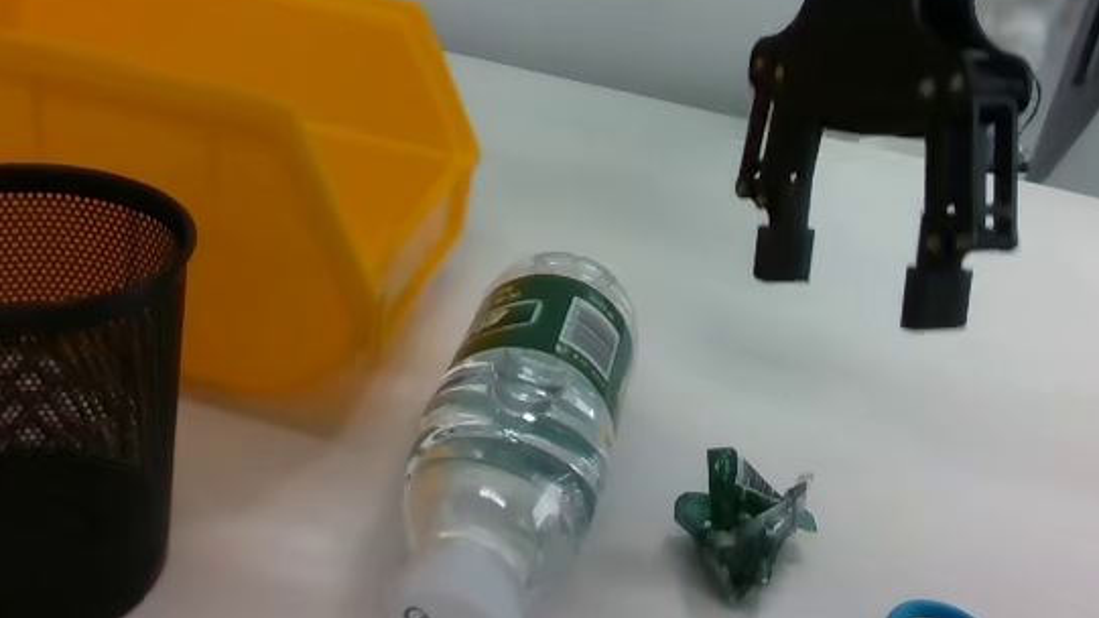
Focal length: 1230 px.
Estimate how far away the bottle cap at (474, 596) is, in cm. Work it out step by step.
True span ~ 3.2 cm
Edges: (401, 596), (523, 596)
Apparent span = 523 - 401 = 122 px
Distance from the camera = focal length * true span / apparent span = 1230 * 3.2 / 122 = 32.3 cm
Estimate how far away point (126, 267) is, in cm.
35.9
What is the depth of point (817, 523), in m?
0.430
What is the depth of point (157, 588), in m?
0.354
